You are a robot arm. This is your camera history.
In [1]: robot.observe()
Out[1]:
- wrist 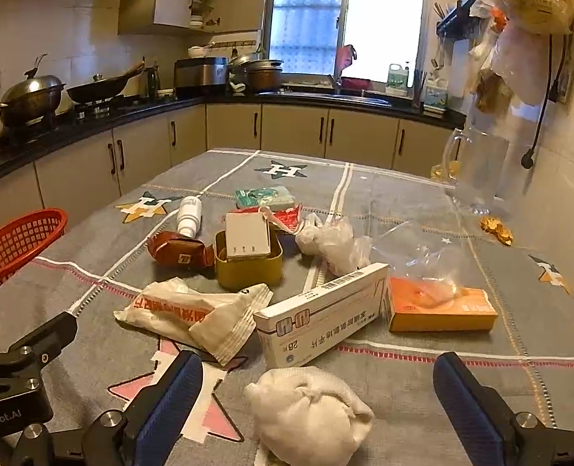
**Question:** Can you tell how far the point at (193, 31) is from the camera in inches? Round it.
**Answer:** about 71 inches

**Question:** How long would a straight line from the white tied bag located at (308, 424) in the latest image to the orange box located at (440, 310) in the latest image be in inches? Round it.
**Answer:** about 6 inches

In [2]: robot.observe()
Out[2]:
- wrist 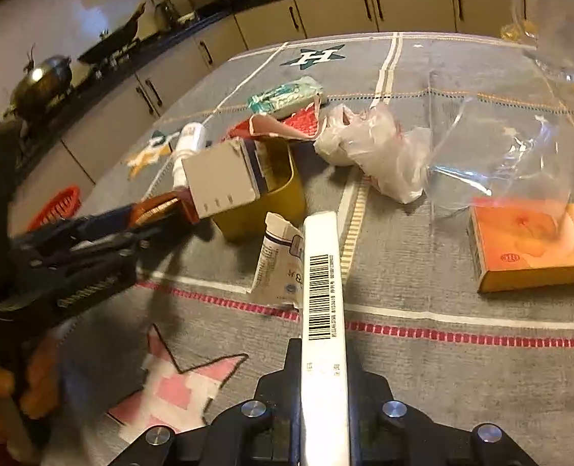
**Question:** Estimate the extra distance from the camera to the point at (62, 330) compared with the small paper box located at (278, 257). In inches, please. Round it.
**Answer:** about 3 inches

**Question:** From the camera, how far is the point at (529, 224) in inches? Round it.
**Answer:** about 5 inches

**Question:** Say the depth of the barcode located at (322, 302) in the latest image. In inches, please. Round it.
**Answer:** about 4 inches

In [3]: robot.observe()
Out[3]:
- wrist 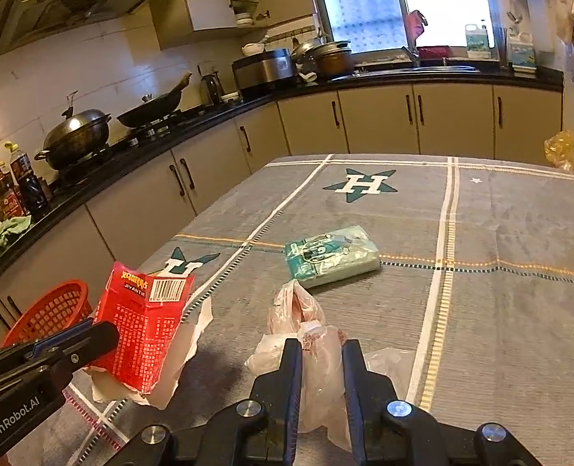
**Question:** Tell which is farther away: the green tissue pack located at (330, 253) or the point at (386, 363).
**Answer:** the green tissue pack located at (330, 253)

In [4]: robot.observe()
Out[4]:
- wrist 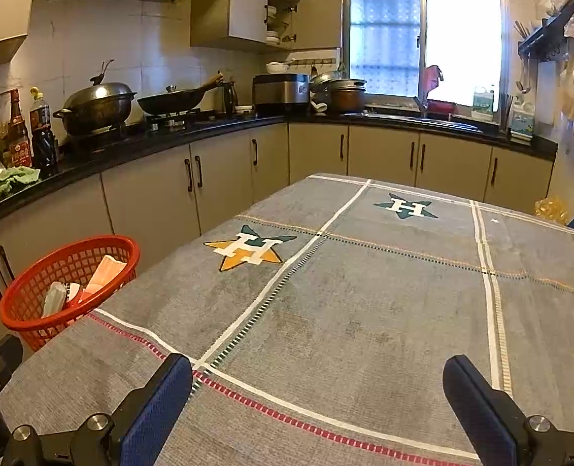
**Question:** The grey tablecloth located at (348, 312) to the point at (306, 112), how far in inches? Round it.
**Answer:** about 66 inches

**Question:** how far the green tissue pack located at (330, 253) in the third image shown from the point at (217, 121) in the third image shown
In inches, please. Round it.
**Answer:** about 46 inches

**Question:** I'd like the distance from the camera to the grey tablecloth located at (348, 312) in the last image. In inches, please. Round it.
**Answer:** about 10 inches

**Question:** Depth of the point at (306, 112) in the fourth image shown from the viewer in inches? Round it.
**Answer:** about 69 inches

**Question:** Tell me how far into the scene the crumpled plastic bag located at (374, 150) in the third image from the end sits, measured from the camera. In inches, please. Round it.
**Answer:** about 7 inches

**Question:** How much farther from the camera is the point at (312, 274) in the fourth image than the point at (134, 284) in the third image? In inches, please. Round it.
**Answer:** 4 inches

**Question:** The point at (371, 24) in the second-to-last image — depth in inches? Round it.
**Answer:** about 67 inches

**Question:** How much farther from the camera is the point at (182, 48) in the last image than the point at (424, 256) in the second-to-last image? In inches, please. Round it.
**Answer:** 49 inches

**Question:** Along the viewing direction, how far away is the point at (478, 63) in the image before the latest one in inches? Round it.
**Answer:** about 52 inches

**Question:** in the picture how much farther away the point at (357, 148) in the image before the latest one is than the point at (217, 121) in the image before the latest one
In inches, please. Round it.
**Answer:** about 10 inches

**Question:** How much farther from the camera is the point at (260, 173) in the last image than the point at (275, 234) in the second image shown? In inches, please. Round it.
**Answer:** 56 inches

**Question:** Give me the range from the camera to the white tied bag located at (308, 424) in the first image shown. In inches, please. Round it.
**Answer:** about 5 inches

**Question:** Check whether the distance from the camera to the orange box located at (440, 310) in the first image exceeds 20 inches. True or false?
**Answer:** false

